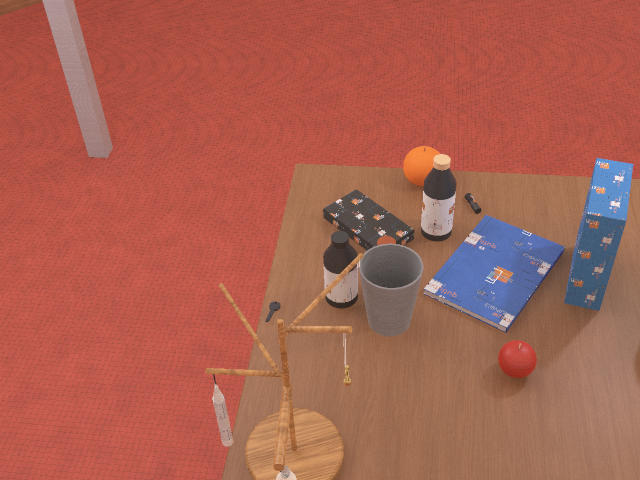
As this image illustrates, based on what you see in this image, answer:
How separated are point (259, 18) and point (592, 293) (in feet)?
8.875

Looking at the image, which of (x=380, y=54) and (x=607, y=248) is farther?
(x=380, y=54)

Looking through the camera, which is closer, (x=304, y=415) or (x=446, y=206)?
(x=304, y=415)

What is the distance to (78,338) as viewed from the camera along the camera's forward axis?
2.341 metres

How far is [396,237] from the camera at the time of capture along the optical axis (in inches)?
58.93

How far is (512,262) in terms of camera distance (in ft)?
4.775

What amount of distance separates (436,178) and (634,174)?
161.9 cm

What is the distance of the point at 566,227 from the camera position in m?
1.536

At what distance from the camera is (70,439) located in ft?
6.860

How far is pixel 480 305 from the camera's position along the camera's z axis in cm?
138.3

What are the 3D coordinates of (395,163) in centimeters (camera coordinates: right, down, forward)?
(27.1, -27.5, 288.2)

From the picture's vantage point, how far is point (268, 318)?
4.574ft

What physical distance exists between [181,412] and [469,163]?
54.02 inches

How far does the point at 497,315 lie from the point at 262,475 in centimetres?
48.5

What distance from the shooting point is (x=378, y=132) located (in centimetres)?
302.3

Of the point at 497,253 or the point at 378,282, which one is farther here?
the point at 497,253

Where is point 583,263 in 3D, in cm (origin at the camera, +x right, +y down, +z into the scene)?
(43.4, 3.9, 132.2)
